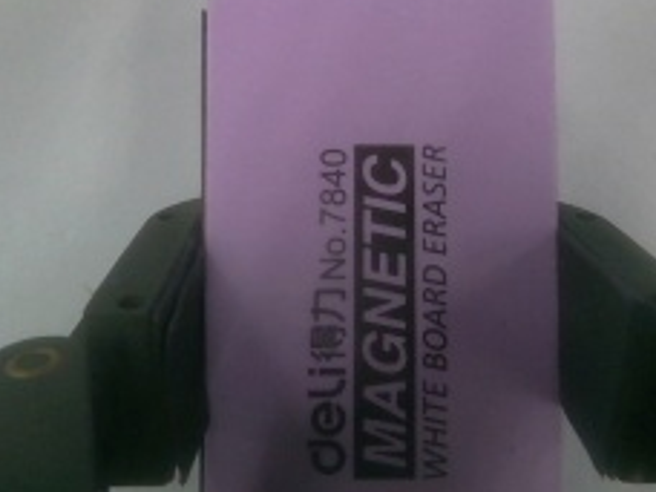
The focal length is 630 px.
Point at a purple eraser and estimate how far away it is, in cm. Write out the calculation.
Location: (384, 435)
Endpoints: (208, 241), (553, 241)
Span in the image = 553 − 208 = 345 px
Actual span ≈ 4.6 cm
Depth = focal length × actual span / span in the image = 630 × 4.6 / 345 = 8.4 cm
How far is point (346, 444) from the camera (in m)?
0.081
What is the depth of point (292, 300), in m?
0.082
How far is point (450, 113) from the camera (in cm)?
8.2
